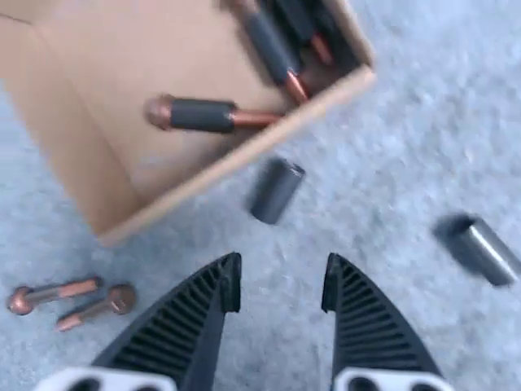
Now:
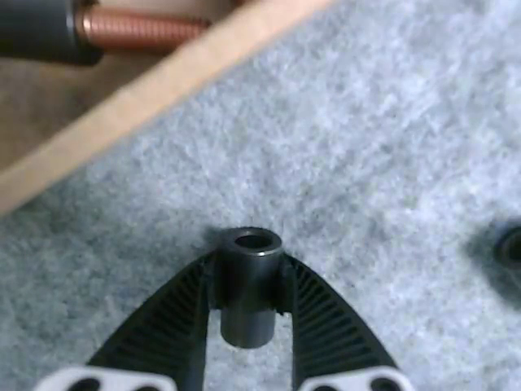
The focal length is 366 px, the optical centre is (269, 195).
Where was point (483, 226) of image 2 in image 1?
[441, 217]
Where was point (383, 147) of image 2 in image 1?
[376, 171]
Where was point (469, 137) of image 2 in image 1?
[423, 164]
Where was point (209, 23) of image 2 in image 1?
[284, 112]
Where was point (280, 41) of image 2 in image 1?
[318, 119]
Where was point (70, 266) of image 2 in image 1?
[208, 237]
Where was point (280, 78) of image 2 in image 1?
[318, 137]
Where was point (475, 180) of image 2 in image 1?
[430, 189]
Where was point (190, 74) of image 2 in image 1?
[274, 136]
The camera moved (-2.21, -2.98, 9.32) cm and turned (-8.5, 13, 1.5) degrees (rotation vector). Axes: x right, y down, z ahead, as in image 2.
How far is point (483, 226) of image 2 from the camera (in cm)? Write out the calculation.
Same point in image 1: (441, 217)
Lens distortion: small
Corrected for the turn = (441, 217) rotated by (8.5, -13, -1.5) degrees = (348, 160)
Parallax in x = 348 - 483 = -135 px
Pixels from centre = 348 - 269 = 79 px
Depth = (focal length * move right - pixels from centre * move ahead) / parallax = (366 * (-2.21) - 79 * 9.32) / (-135) = (-808.86 - 736.28) / (-135) = -1545.14 / (-135) = 11.4 cm
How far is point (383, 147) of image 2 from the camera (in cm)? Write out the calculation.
Same point in image 1: (376, 171)
Lens distortion: small
Corrected for the turn = (376, 171) rotated by (8.5, -13, -1.5) degrees = (290, 116)
Parallax in x = 290 - 383 = -93 px
Pixels from centre = 290 - 269 = 21 px
Depth = (focal length * move right - pixels from centre * move ahead) / parallax = (366 * (-2.21) - 21 * 9.32) / (-93) = (-808.86 - 195.72) / (-93) = -1004.58 / (-93) = 10.8 cm
